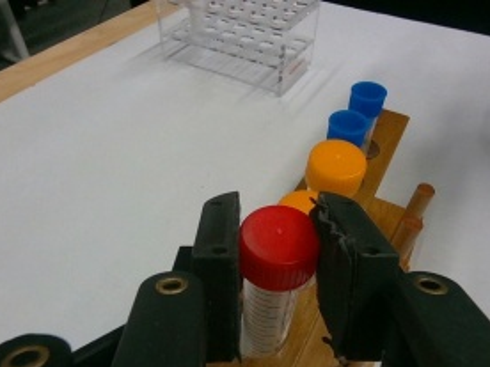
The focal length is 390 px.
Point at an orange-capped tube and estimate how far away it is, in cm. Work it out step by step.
Location: (336, 163)
Edge pixels: (307, 161), (365, 172)
Size in the image = √((365 - 307)² + (172 - 161)²) = 59 px
Physical size ≈ 2.1 cm
Depth = focal length × physical size / size in the image = 390 × 2.1 / 59 = 13.9 cm
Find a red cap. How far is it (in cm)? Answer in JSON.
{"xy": [279, 243], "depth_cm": 8.7}
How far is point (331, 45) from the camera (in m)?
0.487
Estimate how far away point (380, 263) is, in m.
0.067
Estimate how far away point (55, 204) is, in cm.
29.3
